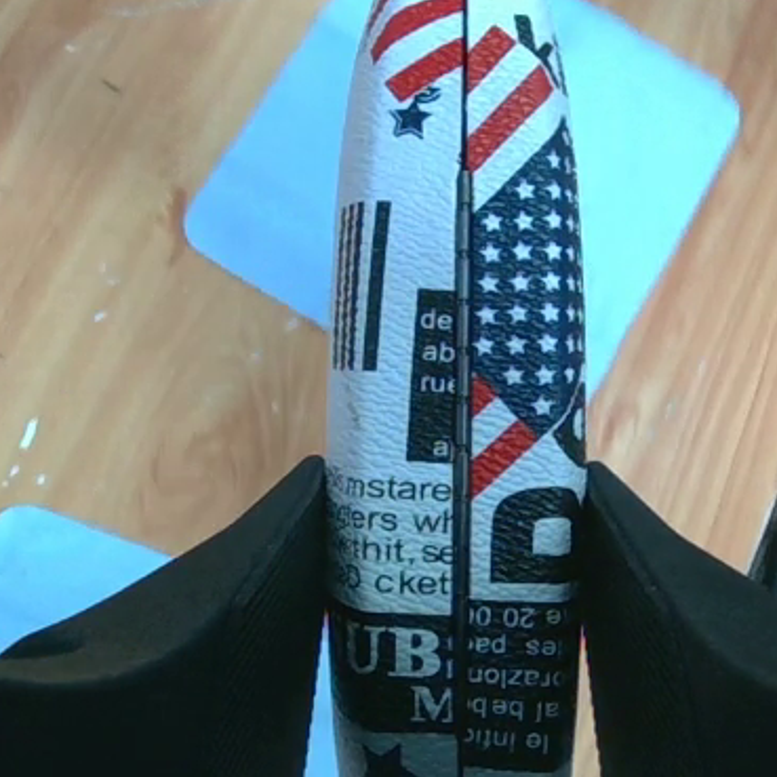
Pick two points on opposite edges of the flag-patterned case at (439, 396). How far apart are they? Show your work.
True span ≈ 3.4 cm
Edge pixels: (329, 396), (582, 396)
Span in the image = 582 − 329 = 253 px
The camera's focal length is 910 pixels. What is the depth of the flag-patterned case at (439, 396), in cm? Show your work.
Depth = focal length × true span / span in the image = 910 × 3.4 / 253 = 12.2 cm
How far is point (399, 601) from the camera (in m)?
0.118
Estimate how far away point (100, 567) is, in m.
0.251
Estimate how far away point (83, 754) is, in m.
0.052
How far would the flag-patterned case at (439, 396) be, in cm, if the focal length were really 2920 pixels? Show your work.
Depth = focal length × true span / span in the image = 2920 × 3.4 / 253 = 39.2 cm
